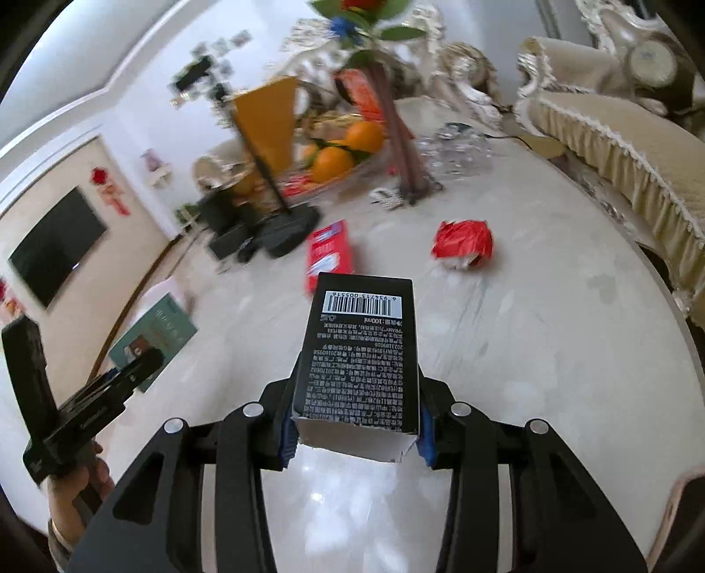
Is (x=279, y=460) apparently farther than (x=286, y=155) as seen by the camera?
No

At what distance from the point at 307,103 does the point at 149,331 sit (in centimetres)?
160.6

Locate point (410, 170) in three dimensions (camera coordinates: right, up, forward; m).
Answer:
(0.075, 0.164, 0.341)

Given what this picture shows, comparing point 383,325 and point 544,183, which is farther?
point 544,183

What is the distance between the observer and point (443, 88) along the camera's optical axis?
2.943ft

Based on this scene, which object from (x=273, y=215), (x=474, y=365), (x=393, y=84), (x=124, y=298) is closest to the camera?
(x=474, y=365)

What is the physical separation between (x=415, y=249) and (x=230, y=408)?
9.91 inches

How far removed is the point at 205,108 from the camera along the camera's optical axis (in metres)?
2.092

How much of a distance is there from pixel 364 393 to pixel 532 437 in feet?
0.177

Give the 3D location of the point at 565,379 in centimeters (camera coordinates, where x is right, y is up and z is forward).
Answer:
(13.8, -5.9, 13.1)

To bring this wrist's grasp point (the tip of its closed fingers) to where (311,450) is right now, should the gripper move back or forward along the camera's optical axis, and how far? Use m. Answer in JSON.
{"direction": "forward", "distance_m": 0.042}

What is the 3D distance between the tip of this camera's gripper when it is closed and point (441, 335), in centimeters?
9.5

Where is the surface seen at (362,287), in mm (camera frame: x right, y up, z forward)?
(2, 1, 103)

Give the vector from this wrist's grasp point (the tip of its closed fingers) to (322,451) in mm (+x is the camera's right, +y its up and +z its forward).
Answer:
(-26, -80, 39)

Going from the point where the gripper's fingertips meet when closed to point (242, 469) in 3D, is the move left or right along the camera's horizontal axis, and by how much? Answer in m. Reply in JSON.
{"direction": "left", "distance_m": 0.029}

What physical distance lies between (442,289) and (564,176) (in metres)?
0.266

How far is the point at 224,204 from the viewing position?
1.493 ft

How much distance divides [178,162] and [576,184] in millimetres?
3605

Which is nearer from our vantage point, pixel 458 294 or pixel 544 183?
pixel 458 294

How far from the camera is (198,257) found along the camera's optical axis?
0.570 meters

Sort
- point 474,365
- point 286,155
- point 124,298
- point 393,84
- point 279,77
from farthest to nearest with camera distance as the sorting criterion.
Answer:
1. point 124,298
2. point 279,77
3. point 393,84
4. point 286,155
5. point 474,365

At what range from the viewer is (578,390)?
0.121 m

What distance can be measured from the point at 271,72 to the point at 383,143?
5.627 ft

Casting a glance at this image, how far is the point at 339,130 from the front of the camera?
0.594 m

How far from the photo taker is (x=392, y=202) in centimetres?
35.6

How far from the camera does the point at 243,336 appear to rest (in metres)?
0.295

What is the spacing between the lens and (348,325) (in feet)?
0.304
